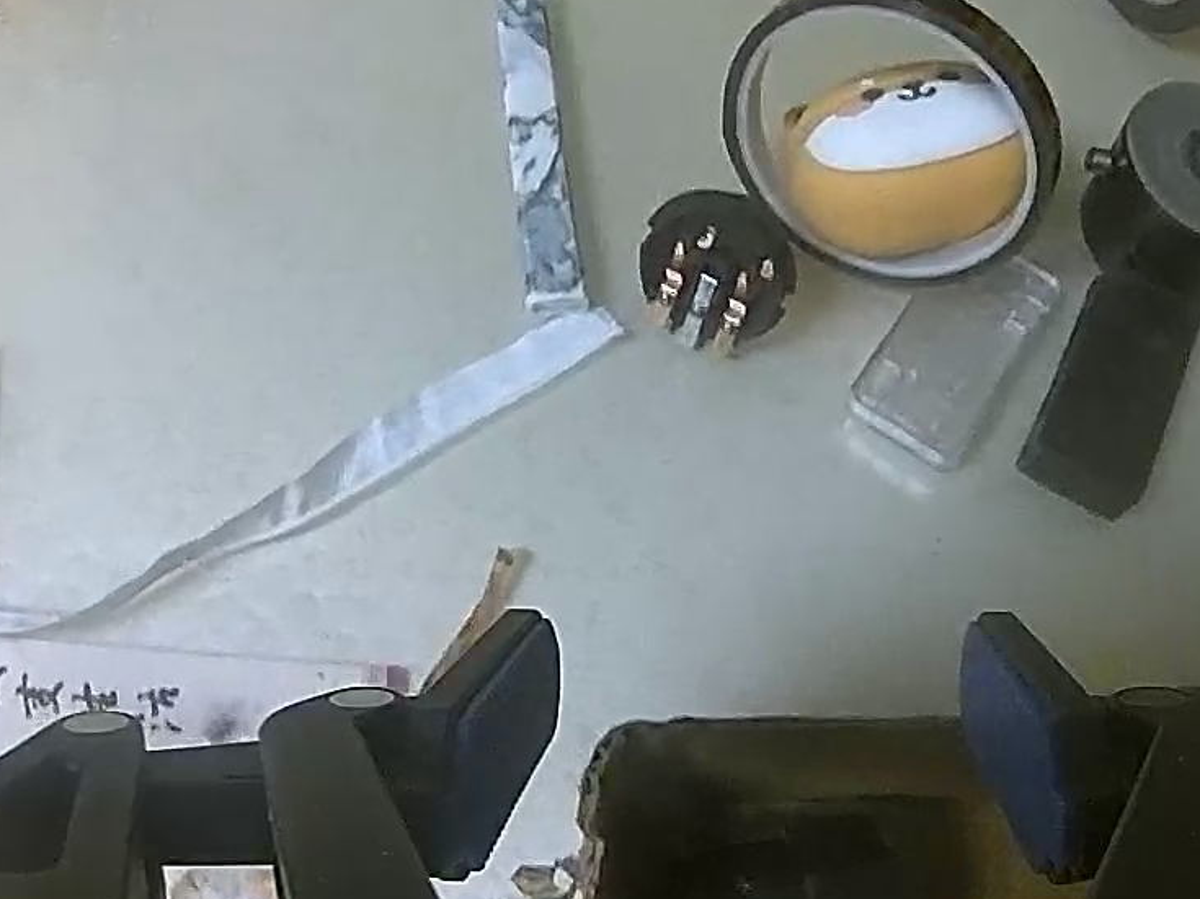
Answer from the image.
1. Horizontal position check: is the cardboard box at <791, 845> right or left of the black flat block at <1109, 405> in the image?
left
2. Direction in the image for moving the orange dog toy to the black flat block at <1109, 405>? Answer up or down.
down
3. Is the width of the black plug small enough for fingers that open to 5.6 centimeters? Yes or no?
yes
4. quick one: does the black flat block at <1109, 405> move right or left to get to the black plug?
left
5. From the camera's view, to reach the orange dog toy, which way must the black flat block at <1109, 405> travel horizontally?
left
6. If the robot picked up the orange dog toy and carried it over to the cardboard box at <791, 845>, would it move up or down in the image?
down
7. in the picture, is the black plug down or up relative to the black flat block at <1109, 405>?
up
